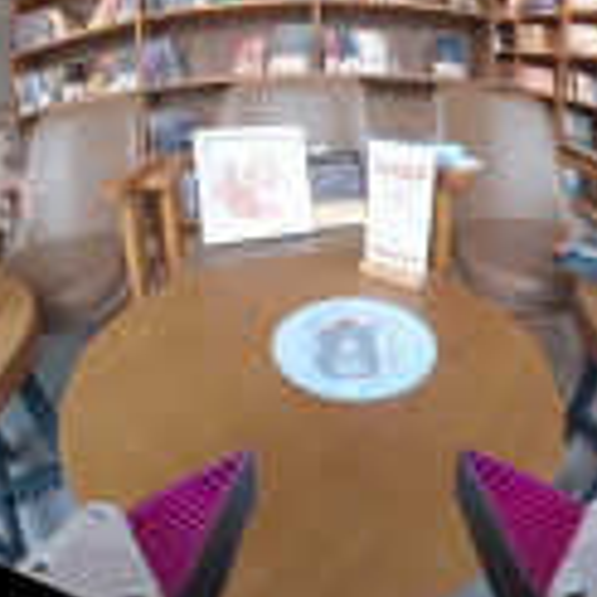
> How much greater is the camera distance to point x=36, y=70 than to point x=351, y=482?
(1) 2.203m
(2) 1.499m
2
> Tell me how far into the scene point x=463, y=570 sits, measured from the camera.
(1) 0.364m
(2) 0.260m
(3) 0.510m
2
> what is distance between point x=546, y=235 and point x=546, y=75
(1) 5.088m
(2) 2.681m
2
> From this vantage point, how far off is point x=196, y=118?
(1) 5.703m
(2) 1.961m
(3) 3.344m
2
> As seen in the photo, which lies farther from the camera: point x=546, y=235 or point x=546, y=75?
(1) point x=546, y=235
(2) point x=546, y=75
2
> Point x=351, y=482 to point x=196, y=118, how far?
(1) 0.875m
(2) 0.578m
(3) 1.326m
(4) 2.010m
4
